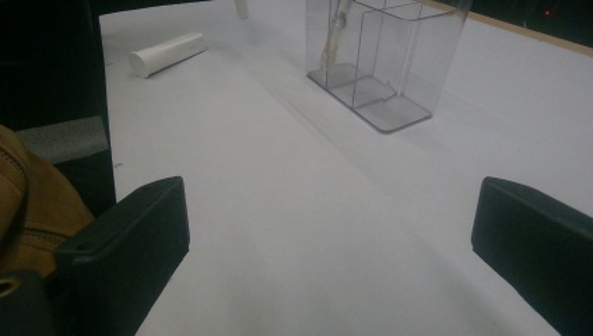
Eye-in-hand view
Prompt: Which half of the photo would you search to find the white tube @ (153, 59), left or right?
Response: left

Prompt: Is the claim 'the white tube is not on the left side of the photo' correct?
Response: no

